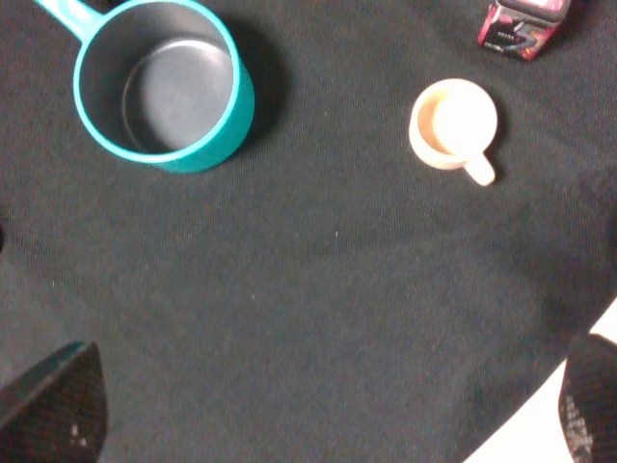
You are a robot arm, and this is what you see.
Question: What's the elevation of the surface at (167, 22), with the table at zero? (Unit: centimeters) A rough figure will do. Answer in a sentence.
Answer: It's 3 cm up.

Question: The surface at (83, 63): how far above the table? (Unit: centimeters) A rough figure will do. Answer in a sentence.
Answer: It's 5 cm up.

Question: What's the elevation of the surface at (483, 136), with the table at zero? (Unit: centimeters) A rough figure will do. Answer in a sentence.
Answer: It's 2 cm up.

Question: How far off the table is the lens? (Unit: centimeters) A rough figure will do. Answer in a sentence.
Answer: It's 43 cm up.

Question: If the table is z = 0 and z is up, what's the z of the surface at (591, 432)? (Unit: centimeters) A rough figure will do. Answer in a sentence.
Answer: Its height is 32 cm.

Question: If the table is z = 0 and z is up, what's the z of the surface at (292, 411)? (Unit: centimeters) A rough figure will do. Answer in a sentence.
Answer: Its height is 0 cm.

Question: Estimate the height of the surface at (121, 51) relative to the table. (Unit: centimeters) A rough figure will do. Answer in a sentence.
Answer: Its height is 3 cm.

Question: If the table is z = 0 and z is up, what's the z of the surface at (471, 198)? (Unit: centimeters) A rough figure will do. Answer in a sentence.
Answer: Its height is 0 cm.

